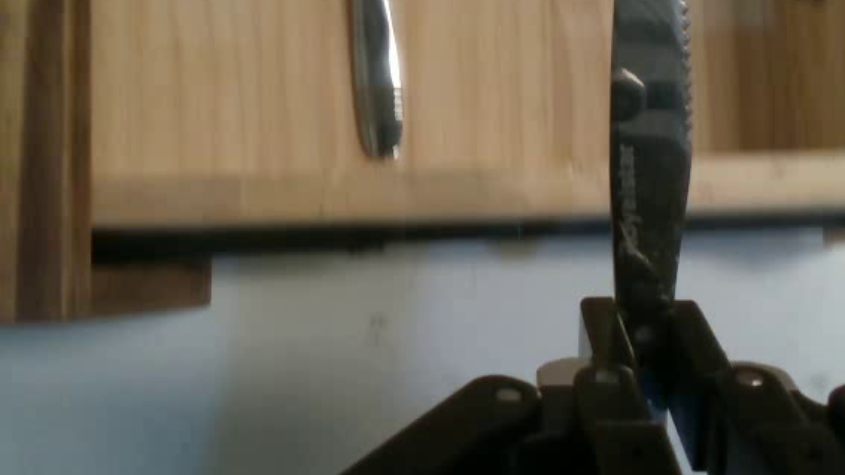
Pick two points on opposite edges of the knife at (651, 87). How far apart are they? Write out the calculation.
True size ≈ 1.4 cm
Edge pixels: (611, 87), (689, 87)
Size in pixels = 689 - 611 = 78 px
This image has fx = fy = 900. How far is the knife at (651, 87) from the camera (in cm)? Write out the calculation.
Depth = focal length · true size / size in pixels = 900 · 1.4 / 78 = 16.2 cm
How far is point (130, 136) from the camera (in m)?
0.376
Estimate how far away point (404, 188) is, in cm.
29.2
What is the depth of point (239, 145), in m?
0.376
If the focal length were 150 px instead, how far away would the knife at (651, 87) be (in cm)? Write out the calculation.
Depth = focal length · true size / size in pixels = 150 · 1.4 / 78 = 2.7 cm
